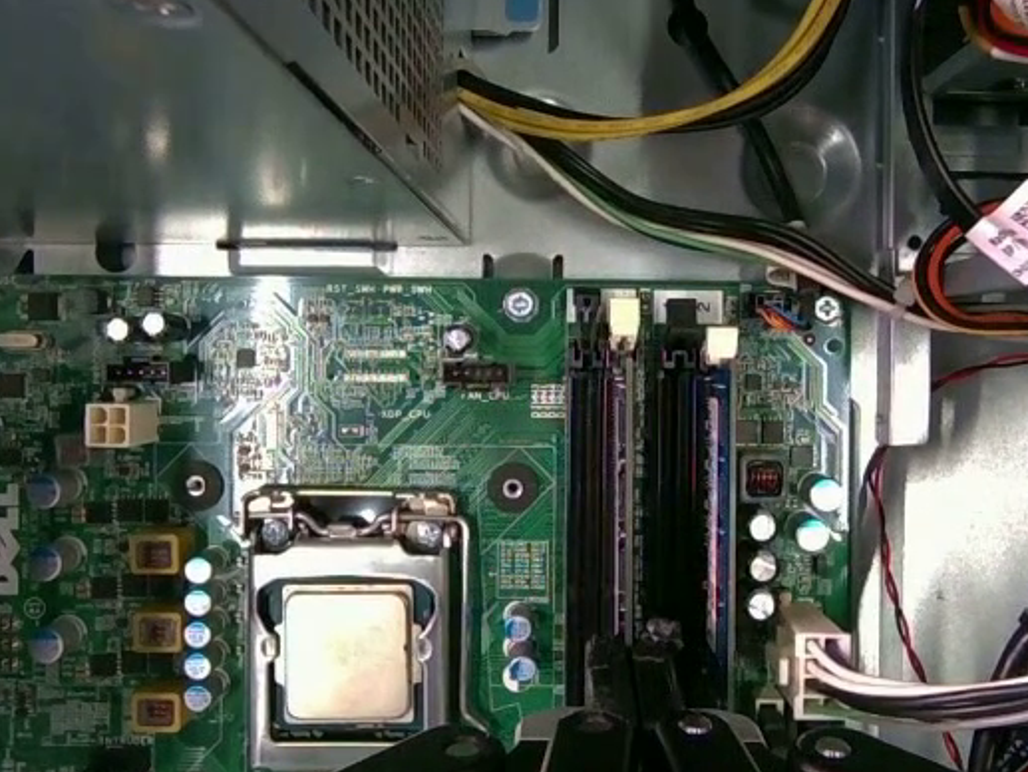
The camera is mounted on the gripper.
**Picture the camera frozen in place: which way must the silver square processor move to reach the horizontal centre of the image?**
Right

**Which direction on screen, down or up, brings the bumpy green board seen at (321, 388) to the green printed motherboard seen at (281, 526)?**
Down

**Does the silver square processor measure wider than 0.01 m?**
Yes

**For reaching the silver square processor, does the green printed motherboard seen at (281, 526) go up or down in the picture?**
Down

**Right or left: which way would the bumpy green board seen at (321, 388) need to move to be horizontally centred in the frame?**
Right

